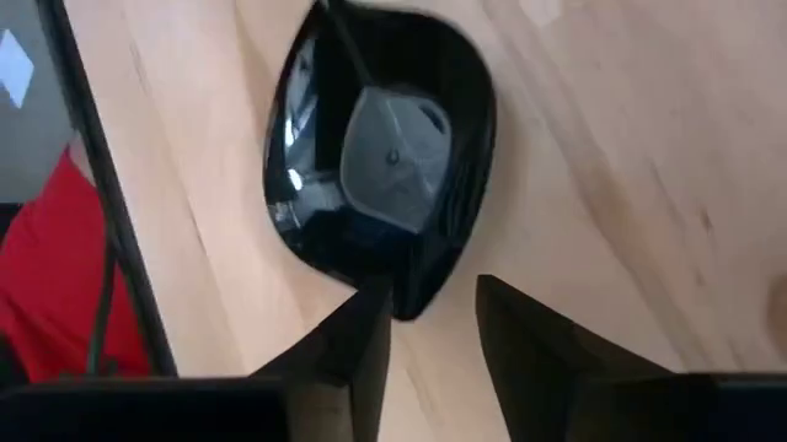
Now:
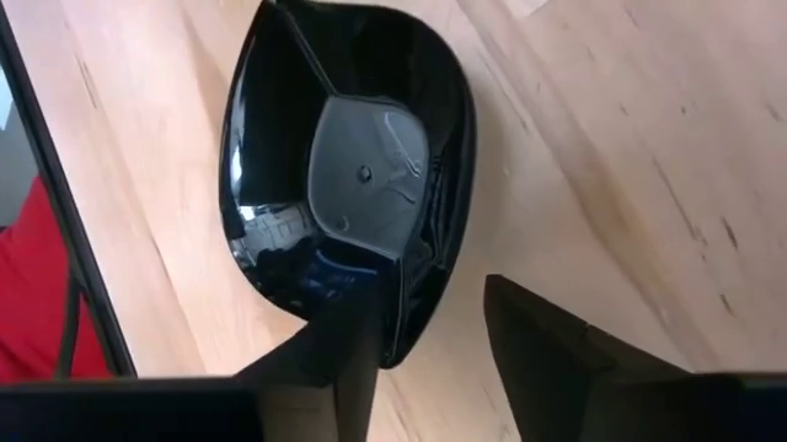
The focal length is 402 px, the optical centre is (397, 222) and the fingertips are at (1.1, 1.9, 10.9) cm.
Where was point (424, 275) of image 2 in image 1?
[439, 250]
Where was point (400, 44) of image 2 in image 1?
[434, 47]
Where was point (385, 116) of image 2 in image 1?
[415, 106]
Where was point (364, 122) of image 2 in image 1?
[396, 110]
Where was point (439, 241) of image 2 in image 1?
[455, 222]
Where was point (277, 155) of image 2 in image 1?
[319, 135]
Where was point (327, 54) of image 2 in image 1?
[370, 49]
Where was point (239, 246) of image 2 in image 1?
[284, 208]
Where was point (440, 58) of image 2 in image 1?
[468, 60]
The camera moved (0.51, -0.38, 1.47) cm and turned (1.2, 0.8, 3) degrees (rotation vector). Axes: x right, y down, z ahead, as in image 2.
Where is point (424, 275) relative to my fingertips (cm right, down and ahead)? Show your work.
Match in image 1: (439, 250)
Lens distortion: small
With the camera's turn undone = (439, 250) rotated by (-1.2, -0.8, -3) degrees = (435, 256)
Parallax in y = 256 - 275 = -19 px
Pixels from centre = 256 - 222 = 34 px
Depth = (focal length · move down - pixels from centre · move ahead) / parallax = (402 · (-0.38) - 34 · 1.47) / (-19) = (-152.76 - 49.98) / (-19) = -202.74 / (-19) = 10.7 cm
Right of the camera = (x - centre x) · depth / focal length = (424 - 397) · 10.7 / 402 = 0.7 cm
Down from the camera = (y - centre y) · depth / focal length = (275 - 222) · 10.7 / 402 = 1.4 cm
From the fingertips = (right, down, depth) - fingertips = (0.7, 1.4, 10.7) - (1.1, 1.9, 10.9) = (-0.4, -0.5, -0.2) cm
Between the fingers? yes
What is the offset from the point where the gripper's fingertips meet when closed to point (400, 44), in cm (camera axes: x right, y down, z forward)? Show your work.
Match in image 1: (434, 47)
Lens distortion: small
With the camera's turn undone = (434, 47) rotated by (-1.2, -0.8, -3) degrees = (419, 56)
Parallax in x = 419 - 400 = 19 px
Pixels from centre = 419 - 397 = 22 px
Depth = (focal length · move right - pixels from centre · move ahead) / parallax = (402 · 0.51 - 22 · 1.47) / 19 = (205.02 - 32.34) / 19 = 172.68 / 19 = 9.1 cm
Right of the camera = (x - centre x) · depth / focal length = (400 - 397) · 9.1 / 402 = 0.1 cm
Down from the camera = (y - centre y) · depth / focal length = (44 - 222) · 9.1 / 402 = -4.0 cm
From the fingertips = (right, down, depth) - fingertips = (0.1, -4.0, 9.1) - (1.1, 1.9, 10.9) = (-1.0, -5.9, -1.8) cm
Between the fingers? no
